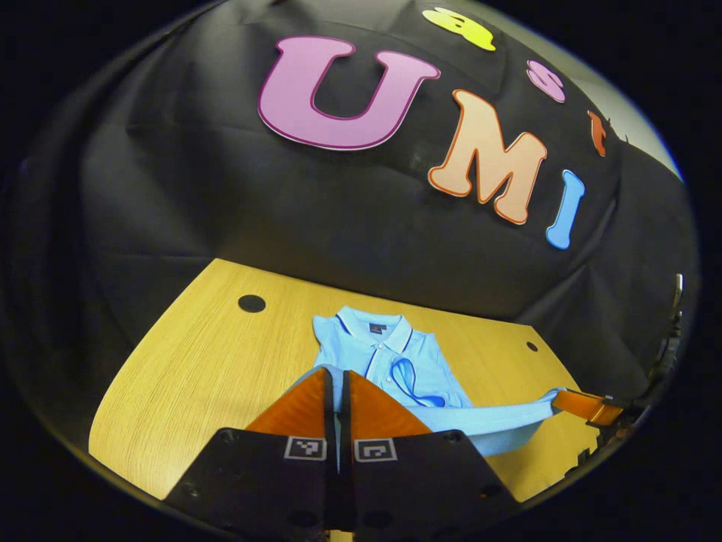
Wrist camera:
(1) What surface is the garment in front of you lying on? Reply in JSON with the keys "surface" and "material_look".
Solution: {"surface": "tabletop", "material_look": "light wood grain"}
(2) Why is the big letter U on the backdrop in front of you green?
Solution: The big letter U isn't green; it's purple.
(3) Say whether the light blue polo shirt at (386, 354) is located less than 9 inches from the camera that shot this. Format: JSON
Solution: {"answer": false}
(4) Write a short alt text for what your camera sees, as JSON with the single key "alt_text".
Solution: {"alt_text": "Fisheye view of robot grippers handling a shirt, with large colorful letters on the backdrop behind."}
